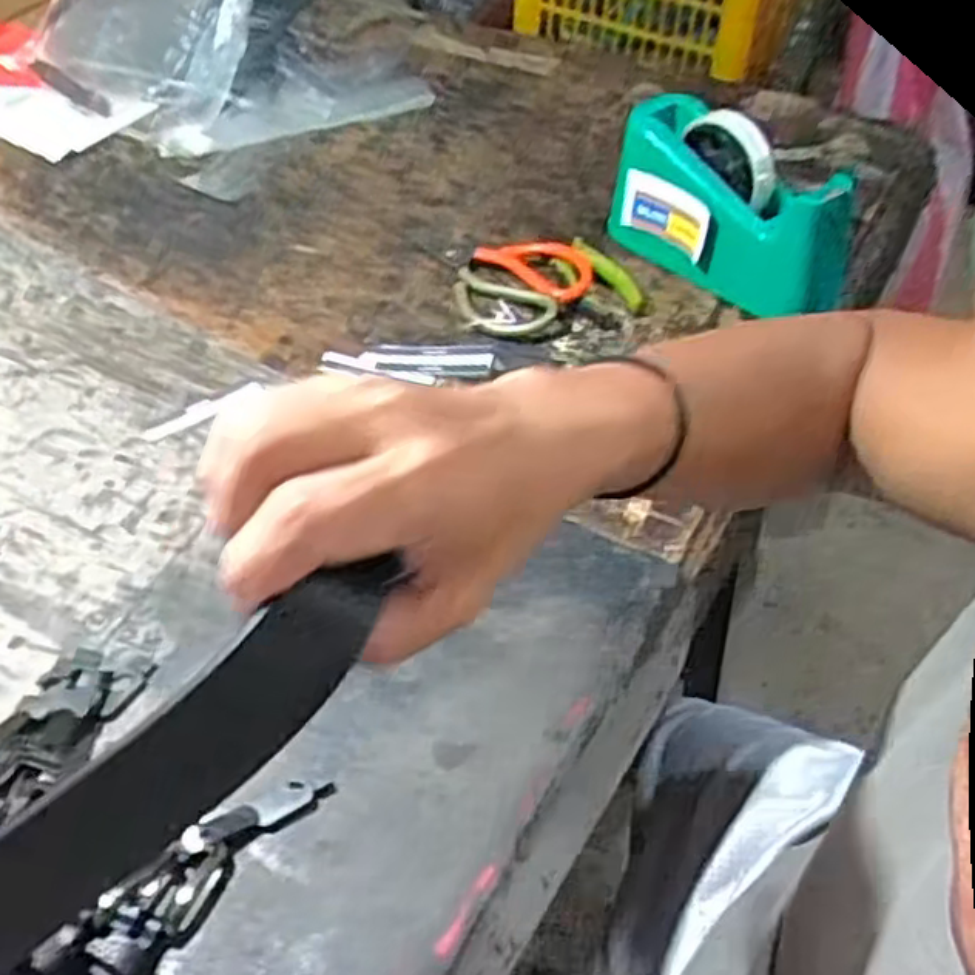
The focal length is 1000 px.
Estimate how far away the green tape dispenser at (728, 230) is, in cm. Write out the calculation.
Edges: (620, 148), (848, 273)
Real size ≈ 20.0 cm
Size in pixels = √((848 − 620)² + (273 − 148)²) = 260 px
Distance from the camera = focal length × real size / size in pixels = 1000 × 20.0 / 260 = 76.9 cm
